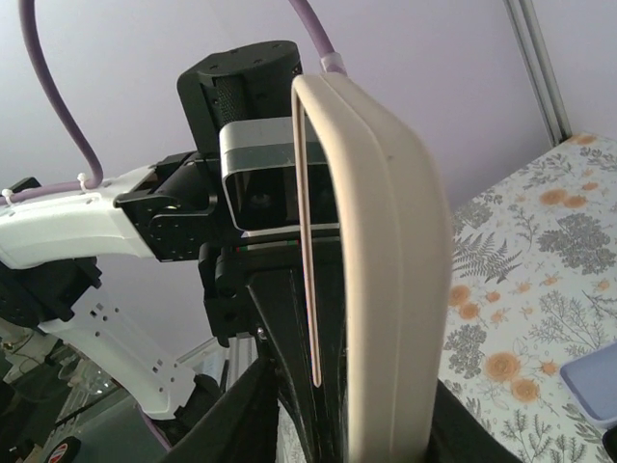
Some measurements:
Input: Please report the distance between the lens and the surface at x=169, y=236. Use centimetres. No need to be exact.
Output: 29cm
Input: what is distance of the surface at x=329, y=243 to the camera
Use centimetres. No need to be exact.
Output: 19cm
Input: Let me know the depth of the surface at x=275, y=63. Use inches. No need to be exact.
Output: 8in
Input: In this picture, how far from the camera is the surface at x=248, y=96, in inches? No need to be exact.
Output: 8in
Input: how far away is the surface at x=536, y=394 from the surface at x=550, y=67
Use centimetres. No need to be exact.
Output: 59cm
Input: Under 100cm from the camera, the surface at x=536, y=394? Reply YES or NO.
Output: YES
